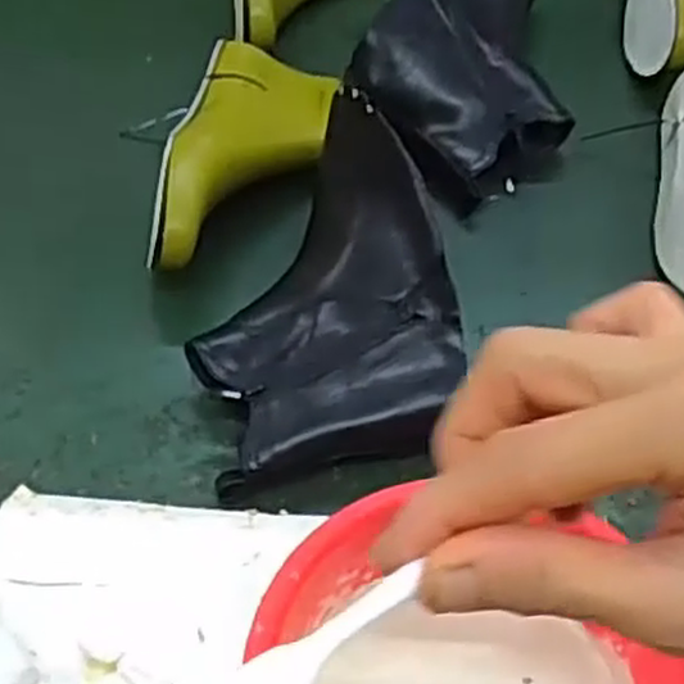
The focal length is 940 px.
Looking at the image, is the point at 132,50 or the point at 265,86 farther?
the point at 132,50

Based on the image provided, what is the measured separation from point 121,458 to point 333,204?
0.703 feet

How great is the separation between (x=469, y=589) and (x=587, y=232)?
1.721 ft

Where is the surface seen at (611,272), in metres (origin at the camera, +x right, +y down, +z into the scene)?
(0.191, -0.049, 0.682)

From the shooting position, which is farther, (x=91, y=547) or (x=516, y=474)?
(x=91, y=547)

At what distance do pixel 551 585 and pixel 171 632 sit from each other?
28.9 cm

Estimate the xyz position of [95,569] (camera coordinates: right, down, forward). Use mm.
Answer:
(-130, 120, 490)

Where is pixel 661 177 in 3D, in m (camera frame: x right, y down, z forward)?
(0.240, -0.123, 0.729)

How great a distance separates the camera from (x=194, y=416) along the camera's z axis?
0.59m

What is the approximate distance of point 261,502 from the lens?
1.769 feet

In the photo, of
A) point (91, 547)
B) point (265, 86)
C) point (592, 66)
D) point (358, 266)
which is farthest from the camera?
point (592, 66)

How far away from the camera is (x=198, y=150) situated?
64.1 cm

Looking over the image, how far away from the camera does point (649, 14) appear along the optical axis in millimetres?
810

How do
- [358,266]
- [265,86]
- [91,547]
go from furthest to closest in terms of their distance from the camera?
[265,86] > [358,266] > [91,547]

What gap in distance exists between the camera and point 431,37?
723 mm

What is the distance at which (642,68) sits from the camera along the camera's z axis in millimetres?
802

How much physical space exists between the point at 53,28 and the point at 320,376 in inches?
19.72

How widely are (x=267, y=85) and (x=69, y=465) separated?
0.32 m

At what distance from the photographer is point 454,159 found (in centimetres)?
70.3

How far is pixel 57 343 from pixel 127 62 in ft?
1.06

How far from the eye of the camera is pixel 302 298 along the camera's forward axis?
598 millimetres

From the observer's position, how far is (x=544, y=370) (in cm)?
24.7
